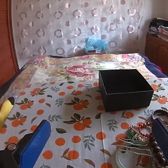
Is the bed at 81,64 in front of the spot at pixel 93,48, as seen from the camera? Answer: Yep
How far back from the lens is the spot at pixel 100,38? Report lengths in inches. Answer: 82.6 in
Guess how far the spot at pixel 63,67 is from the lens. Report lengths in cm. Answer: 130.3 cm
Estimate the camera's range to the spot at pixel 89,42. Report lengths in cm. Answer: 210.2 cm
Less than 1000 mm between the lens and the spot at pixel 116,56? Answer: Nope
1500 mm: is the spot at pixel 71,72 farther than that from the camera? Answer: Nope
